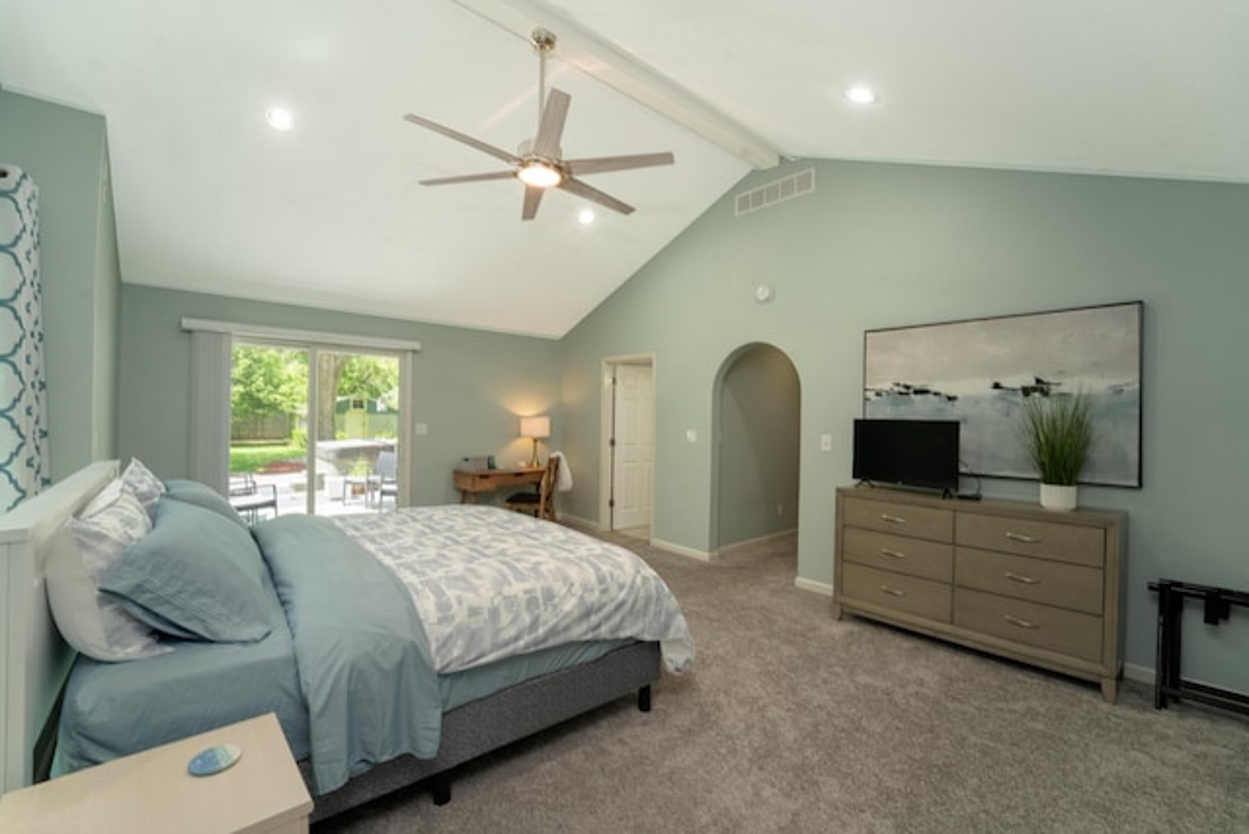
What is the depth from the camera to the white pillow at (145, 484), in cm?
218.6
